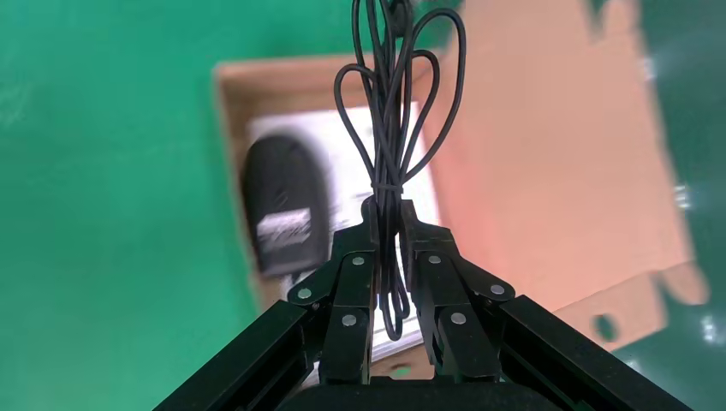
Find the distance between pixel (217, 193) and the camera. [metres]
approximately 0.29 metres
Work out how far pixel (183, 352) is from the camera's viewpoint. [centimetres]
approximately 27 centimetres
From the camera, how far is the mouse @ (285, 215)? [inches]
approximately 11 inches
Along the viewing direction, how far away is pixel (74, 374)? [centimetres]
approximately 24 centimetres
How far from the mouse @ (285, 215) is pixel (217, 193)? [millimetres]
approximately 60 millimetres
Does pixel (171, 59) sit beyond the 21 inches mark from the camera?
no
